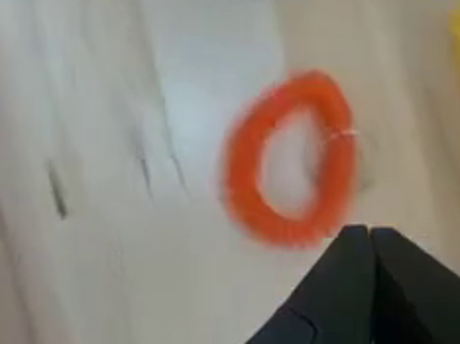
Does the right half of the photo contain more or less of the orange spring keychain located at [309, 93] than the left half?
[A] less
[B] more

B

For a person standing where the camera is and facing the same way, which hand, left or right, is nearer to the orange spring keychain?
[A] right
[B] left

A

